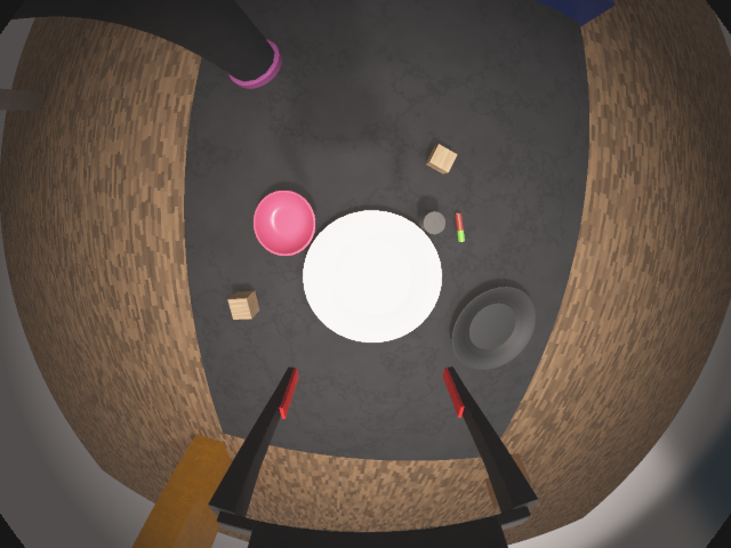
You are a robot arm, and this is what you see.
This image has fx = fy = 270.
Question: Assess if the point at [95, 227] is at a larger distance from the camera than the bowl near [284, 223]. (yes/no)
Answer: Yes

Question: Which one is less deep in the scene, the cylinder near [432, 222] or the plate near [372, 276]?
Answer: The cylinder is closer.

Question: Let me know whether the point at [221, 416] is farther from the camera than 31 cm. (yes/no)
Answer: Yes

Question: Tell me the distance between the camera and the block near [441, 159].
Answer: It's roughly 34.4 cm from the lens.

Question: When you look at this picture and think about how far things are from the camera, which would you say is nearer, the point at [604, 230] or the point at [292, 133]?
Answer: The point at [292, 133] sits closer.

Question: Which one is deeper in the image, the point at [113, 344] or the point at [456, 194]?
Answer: The point at [113, 344] is more distant.

